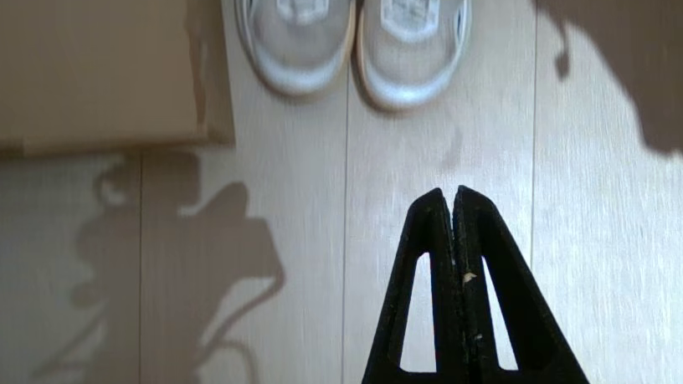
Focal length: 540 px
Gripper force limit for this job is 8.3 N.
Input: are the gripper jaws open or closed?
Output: closed, or very nearly
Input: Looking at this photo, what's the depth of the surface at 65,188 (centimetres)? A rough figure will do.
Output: 60
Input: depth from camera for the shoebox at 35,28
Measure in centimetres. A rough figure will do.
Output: 60
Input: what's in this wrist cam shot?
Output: A black gripper is over a light wood-look floor, with a pair of grey and white shoes and a brown cardboard box near the top and shadows on the floor.
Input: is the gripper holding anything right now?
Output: no, nothing
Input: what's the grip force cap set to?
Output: 8.3 N
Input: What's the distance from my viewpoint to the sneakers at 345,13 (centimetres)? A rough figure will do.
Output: 60
